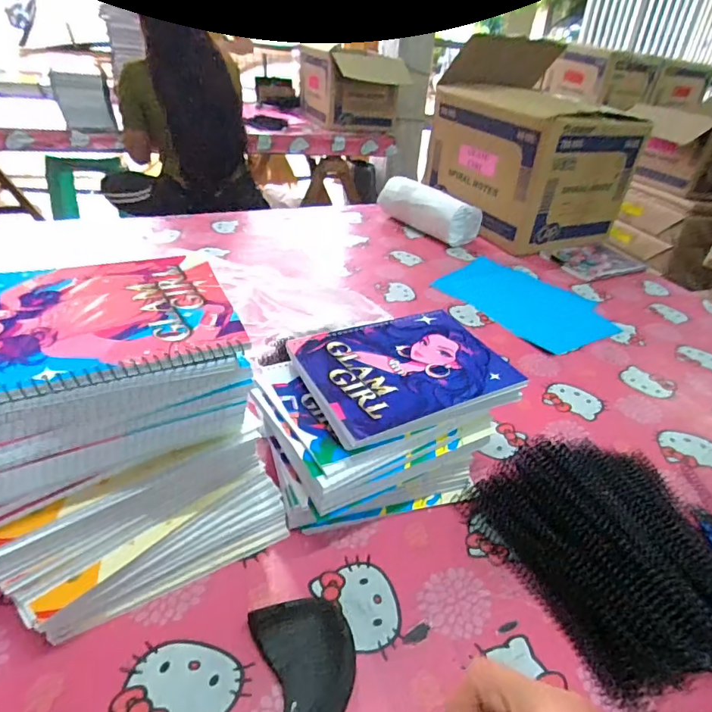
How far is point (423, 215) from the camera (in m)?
1.164
